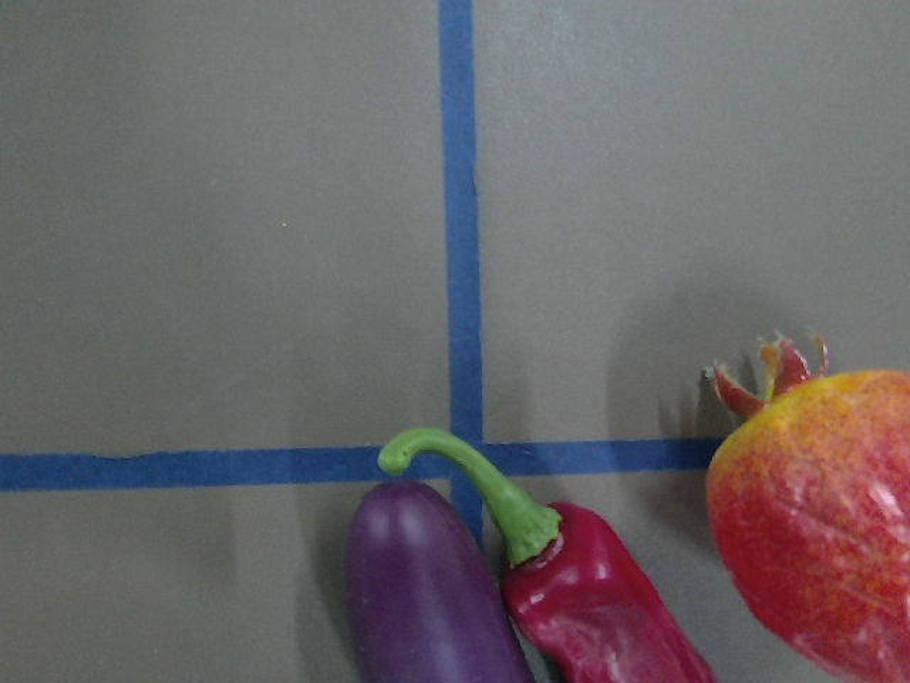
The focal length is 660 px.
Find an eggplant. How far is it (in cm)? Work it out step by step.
Position in the image: (428, 619)
Edges: (346, 581), (494, 581)
Apparent span = 494 - 346 = 148 px
True span ≈ 3.7 cm
Distance = focal length × true span / apparent span = 660 × 3.7 / 148 = 16.5 cm
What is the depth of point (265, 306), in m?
0.186
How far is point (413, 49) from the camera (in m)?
0.192
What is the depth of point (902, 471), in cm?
14.4
